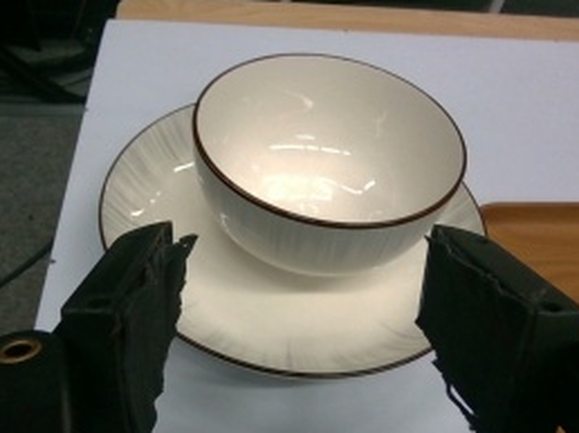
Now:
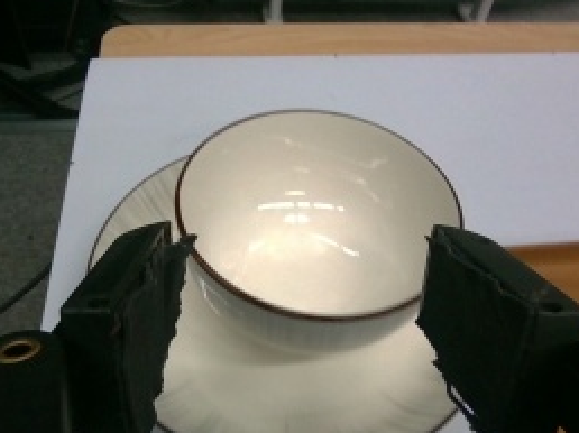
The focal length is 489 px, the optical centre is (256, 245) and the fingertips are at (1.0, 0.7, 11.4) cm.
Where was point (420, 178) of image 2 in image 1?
[430, 126]
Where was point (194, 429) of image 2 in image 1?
[203, 338]
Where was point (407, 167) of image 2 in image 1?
[417, 115]
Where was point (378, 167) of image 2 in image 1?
[388, 115]
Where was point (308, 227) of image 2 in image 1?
[317, 167]
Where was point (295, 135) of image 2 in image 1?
[306, 81]
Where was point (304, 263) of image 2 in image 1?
[311, 197]
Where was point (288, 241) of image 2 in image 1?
[296, 180]
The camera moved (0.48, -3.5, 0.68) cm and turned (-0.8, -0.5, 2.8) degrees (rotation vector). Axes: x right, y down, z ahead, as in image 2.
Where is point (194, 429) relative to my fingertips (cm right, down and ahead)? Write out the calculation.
Same point in image 1: (203, 338)
Lens distortion: small
With the camera's turn undone = (203, 338) rotated by (0.8, 0.5, -2.8) degrees = (212, 333)
Parallax in y = 333 - 429 = -96 px
Pixels from centre = 333 - 245 = 88 px
Depth = (focal length * move down - pixels from centre * move ahead) / parallax = (489 * (-3.5) - 88 * 0.68) / (-96) = (-1711.5 - 59.84) / (-96) = -1771.34 / (-96) = 18.5 cm
Right of the camera = (x - centre x) * depth / focal length = (194 - 256) * 18.5 / 489 = -2.3 cm
Down from the camera = (y - centre y) * depth / focal length = (429 - 245) * 18.5 / 489 = 7.0 cm
Offset = (right, down, depth) - fingertips = (-2.3, 7.0, 18.5) - (1.0, 0.7, 11.4) = (-3.3, 6.3, 7.1) cm
Between the fingers? no
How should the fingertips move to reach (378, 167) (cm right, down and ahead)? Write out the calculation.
Same point in image 1: (388, 115)
Lens distortion: small
With the camera's turn undone = (388, 115) rotated by (0.8, 0.5, -2.8) degrees = (386, 101)
Parallax in y = 101 - 167 = -66 px
Pixels from centre = 101 - 245 = -144 px
Depth = (focal length * move down - pixels from centre * move ahead) / parallax = (489 * (-3.5) - (-144) * 0.68) / (-66) = (-1711.5 - (-97.92)) / (-66) = -1613.58 / (-66) = 24.4 cm
Right of the camera = (x - centre x) * depth / focal length = (378 - 256) * 24.4 / 489 = 6.1 cm
Down from the camera = (y - centre y) * depth / focal length = (167 - 245) * 24.4 / 489 = -3.9 cm
Offset = (right, down, depth) - fingertips = (6.1, -3.9, 24.4) - (1.0, 0.7, 11.4) = (5.1, -4.6, 13.0) cm
Between the fingers? no
